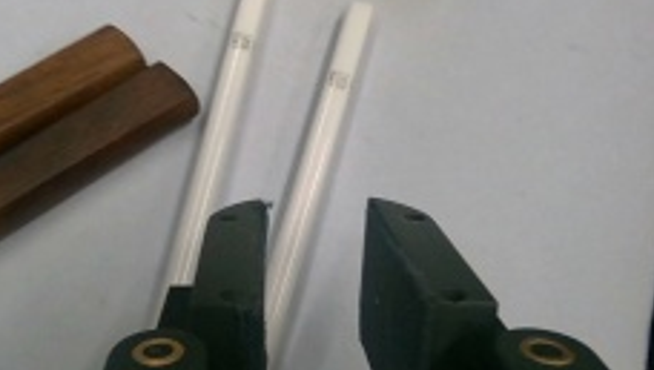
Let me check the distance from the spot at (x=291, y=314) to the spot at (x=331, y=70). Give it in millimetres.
approx 69 millimetres
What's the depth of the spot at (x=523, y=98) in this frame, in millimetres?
174 millimetres or so.
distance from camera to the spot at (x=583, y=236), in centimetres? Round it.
Looks like 15 centimetres.
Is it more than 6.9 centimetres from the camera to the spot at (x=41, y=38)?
Yes
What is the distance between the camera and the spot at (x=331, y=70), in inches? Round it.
Its depth is about 7 inches.
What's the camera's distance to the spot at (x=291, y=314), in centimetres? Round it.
That's 13 centimetres.
